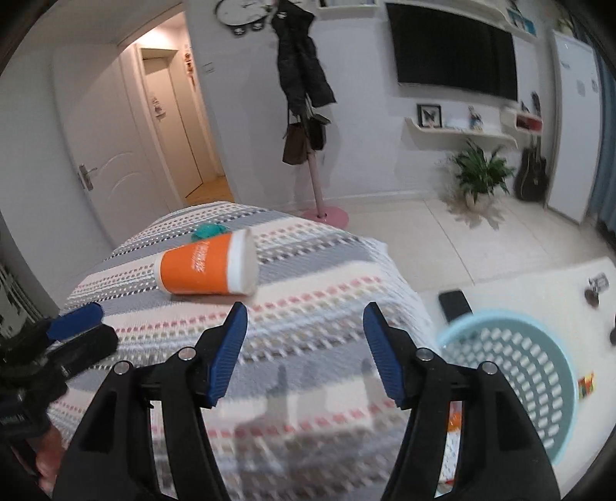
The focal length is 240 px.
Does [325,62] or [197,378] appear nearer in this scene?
[197,378]

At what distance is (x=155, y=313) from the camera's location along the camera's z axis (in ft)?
0.788

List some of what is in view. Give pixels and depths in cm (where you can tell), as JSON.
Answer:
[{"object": "pale blue perforated basket", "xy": [539, 370]}, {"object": "striped blanket", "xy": [308, 301], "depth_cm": 23.1}, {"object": "small teal wrapper", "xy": [208, 230], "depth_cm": 31.2}, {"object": "orange paper cup", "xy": [208, 269], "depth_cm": 22.2}]

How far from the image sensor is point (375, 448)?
0.381 ft

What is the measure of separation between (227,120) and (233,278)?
5.413 feet

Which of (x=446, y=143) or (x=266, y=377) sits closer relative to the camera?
(x=266, y=377)

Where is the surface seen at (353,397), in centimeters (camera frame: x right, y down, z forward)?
(3.5, 11.0, 15.2)

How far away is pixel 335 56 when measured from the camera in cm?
113.9

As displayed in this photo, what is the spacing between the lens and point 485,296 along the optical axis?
0.524 metres

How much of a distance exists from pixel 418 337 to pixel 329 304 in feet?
0.299

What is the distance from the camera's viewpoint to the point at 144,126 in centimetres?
159.6

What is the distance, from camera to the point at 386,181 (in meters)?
1.676

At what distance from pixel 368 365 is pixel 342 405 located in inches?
1.53

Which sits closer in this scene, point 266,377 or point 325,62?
point 266,377

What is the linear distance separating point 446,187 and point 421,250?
29.80 inches

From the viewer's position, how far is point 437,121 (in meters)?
1.309

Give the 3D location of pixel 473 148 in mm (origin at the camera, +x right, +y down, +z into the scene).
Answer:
(1224, -750, 1308)

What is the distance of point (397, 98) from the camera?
127.4 centimetres
